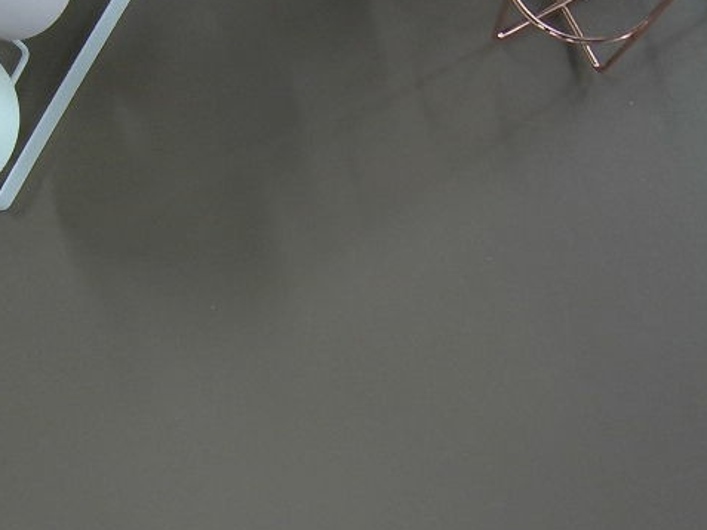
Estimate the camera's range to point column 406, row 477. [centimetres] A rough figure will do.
About 38 cm.
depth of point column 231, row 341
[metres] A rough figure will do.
Point column 231, row 341 sits about 0.39 m away.
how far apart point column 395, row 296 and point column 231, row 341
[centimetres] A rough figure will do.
Just about 10 cm.
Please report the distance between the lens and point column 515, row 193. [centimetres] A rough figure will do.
Roughly 39 cm from the viewpoint.
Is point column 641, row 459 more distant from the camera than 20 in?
No.
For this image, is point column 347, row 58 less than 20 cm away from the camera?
No.
